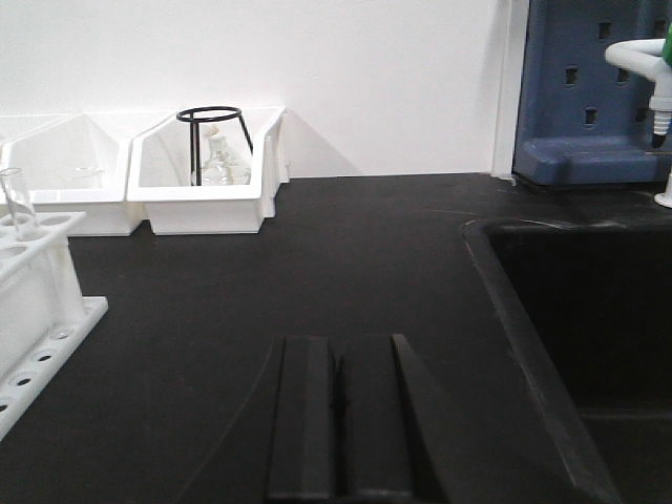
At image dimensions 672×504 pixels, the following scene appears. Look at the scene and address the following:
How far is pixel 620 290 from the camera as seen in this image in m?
0.636

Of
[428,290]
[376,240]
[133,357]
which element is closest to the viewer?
[133,357]

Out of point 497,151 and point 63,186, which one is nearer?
point 63,186

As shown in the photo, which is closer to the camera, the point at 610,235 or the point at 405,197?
the point at 610,235

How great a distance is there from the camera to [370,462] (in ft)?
0.251

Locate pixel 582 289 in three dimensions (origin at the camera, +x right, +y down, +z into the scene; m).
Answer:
(0.300, 0.065, 0.638)

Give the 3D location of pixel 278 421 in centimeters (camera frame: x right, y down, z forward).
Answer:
(-0.9, 3.0, 8.5)

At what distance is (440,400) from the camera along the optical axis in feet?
0.295

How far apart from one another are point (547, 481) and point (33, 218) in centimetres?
43.3

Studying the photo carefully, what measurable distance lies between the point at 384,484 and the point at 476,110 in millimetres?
766

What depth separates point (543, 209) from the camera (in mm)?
659

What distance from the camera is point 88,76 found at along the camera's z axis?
0.777m

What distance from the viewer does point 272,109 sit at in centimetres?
77.8

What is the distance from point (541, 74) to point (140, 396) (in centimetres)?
64.2

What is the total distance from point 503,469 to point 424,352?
34.8cm

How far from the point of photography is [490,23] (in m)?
0.727

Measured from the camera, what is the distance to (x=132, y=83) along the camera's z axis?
0.780 metres

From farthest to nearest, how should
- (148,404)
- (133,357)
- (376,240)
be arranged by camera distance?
(376,240) > (133,357) > (148,404)

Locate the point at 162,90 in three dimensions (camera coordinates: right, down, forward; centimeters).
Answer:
(-26.1, -21.8, 78.3)

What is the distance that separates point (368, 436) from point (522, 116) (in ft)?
2.448

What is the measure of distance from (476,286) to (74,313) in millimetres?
361

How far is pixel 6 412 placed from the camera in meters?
0.351

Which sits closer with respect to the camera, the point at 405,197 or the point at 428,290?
the point at 428,290
